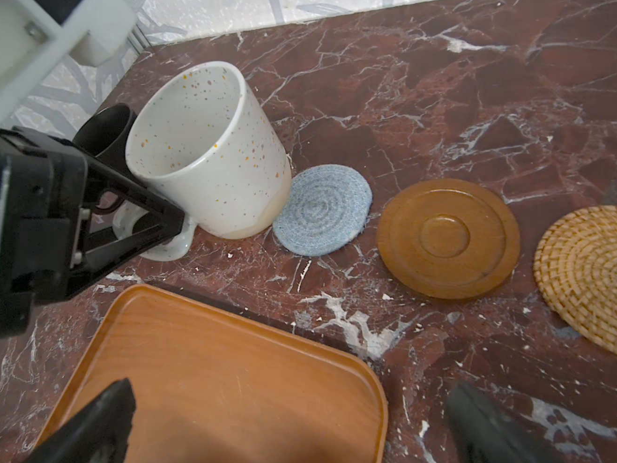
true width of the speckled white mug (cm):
7.6
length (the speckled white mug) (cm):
11.7
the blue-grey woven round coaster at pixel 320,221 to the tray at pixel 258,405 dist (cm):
16.5
